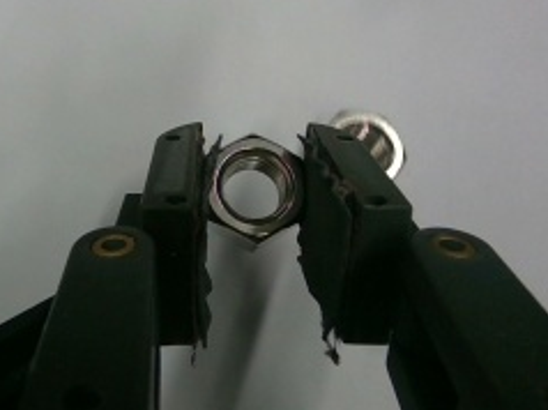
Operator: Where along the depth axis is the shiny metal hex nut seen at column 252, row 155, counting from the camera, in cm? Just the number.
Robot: 11.0
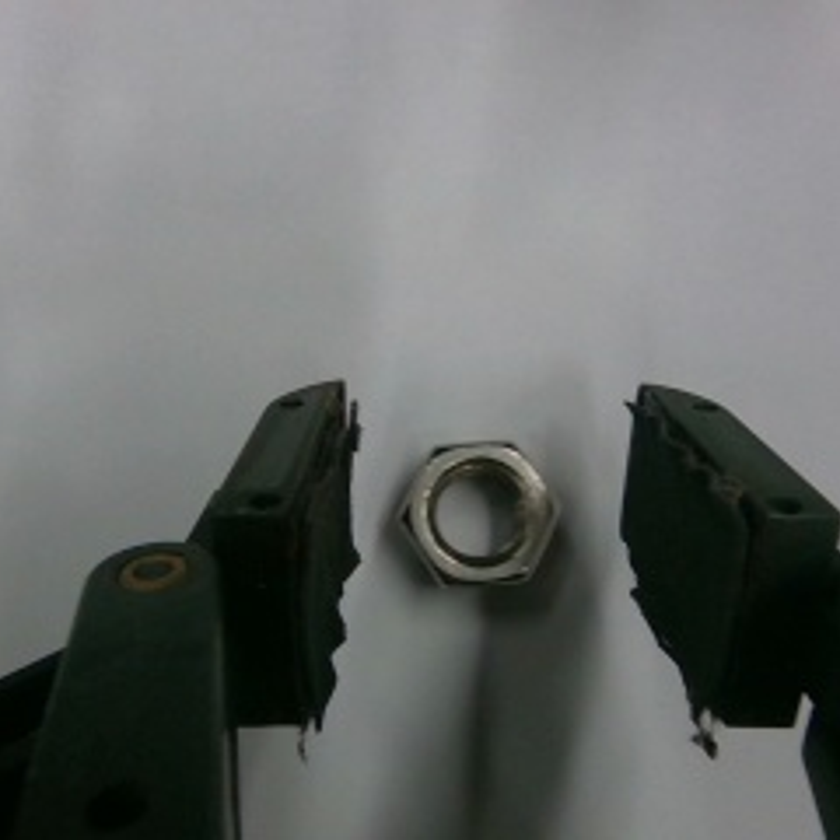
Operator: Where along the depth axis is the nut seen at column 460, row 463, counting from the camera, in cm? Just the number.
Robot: 11.4
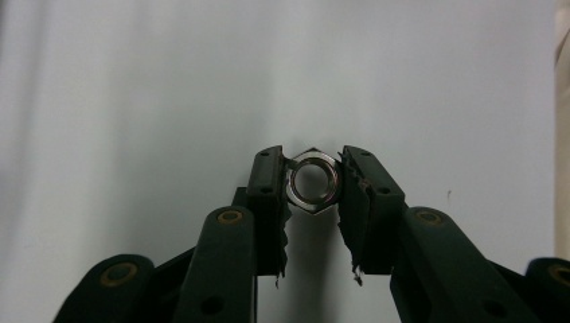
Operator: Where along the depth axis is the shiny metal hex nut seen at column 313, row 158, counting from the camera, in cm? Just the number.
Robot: 9.6
